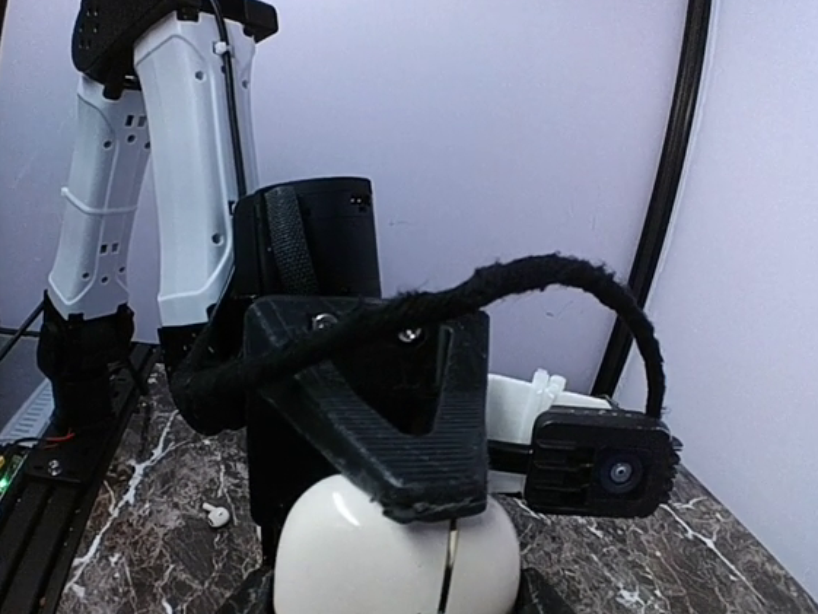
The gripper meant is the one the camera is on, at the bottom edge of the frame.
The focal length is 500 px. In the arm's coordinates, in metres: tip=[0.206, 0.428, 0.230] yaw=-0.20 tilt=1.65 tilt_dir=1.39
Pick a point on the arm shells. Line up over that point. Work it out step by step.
Arm shells: at (188, 152)
Spot straight below the gripper: (393, 594)
Gap right in the picture ~ -0.125 m
Gap up in the picture ~ 0.187 m
Picture right, in the arm's axes = (cos(yaw), sin(yaw)) = (cos(-0.20), sin(-0.20)) = (0.980, -0.199)
Picture up, in the arm's axes = (-sin(yaw), cos(yaw)) = (0.199, 0.980)
Move = gap right * picture right + gap up * picture up = -0.125 * (0.980, -0.199) + 0.187 * (0.199, 0.980) = (-0.085, 0.208) m
New position = tip + move = (0.206, 0.428) + (-0.085, 0.208) = (0.121, 0.636) m
Length of the move = sqrt((-0.085)**2 + 0.208**2) = 0.225 m
Lined up before moving (within 0.02 m)? 0.225 >= 0.02, so no
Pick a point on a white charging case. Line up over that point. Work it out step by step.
White charging case: at (376, 566)
Spot straight below the gripper: (393, 594)
Gap right in the picture ~ -0.006 m
Gap up in the picture ~ -0.008 m (measured in the arm's xy plane; from this camera angle, the point appears above the landing spot)
Picture right, in the arm's axes = (cos(yaw), sin(yaw)) = (cos(-0.20), sin(-0.20)) = (0.980, -0.199)
Picture up, in the arm's axes = (-sin(yaw), cos(yaw)) = (0.199, 0.980)
Move = gap right * picture right + gap up * picture up = -0.006 * (0.980, -0.199) + (-0.008) * (0.199, 0.980) = (-0.007, -0.007) m
New position = tip + move = (0.206, 0.428) + (-0.007, -0.007) = (0.199, 0.421) m
Length of the move = sqrt((-0.007)**2 + (-0.007)**2) = 0.010 m
Lined up before moving (within 0.02 m)? 0.010 < 0.02, so yes
